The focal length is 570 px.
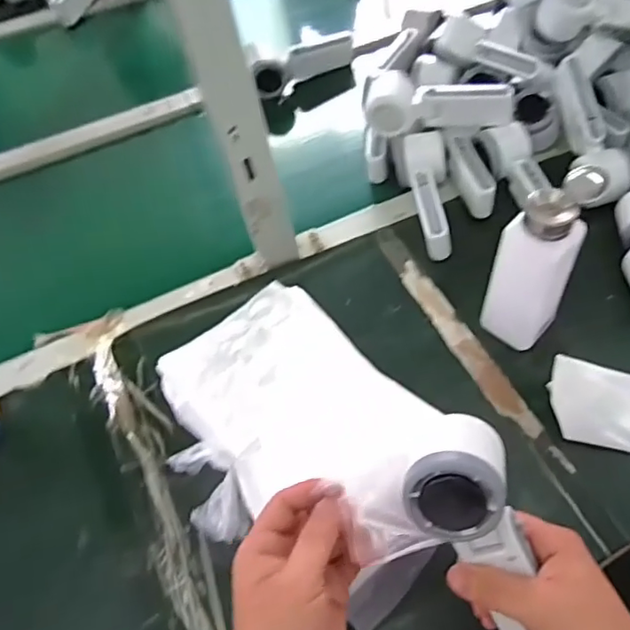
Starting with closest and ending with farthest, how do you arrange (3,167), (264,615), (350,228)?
(264,615), (350,228), (3,167)

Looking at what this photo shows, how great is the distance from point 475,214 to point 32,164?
624 mm

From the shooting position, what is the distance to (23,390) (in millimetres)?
590

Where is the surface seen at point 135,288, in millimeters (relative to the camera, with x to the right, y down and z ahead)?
(-338, -48, 1174)

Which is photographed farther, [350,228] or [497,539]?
[350,228]

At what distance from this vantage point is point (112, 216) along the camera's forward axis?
1.075 m

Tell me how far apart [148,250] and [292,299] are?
0.665 meters

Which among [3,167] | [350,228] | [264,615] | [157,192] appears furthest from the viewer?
[157,192]

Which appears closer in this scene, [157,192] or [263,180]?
[263,180]

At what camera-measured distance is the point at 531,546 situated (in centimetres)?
34.0

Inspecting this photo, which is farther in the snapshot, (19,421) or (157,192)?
(157,192)

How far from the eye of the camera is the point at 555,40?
0.674 meters

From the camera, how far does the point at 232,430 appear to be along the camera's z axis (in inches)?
18.51

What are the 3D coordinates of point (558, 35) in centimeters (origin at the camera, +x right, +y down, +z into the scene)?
(30.0, -33.9, 66.8)

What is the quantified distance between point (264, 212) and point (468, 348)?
23.8 centimetres

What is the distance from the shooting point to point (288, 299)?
539 mm

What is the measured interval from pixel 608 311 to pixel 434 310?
183mm

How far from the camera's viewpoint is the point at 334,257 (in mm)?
617

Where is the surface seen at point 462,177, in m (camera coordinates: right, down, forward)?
(0.174, -0.158, 0.638)

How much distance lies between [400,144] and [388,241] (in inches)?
4.87

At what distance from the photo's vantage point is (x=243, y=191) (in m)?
0.546

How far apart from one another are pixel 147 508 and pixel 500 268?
14.55 inches

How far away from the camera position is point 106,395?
579 millimetres
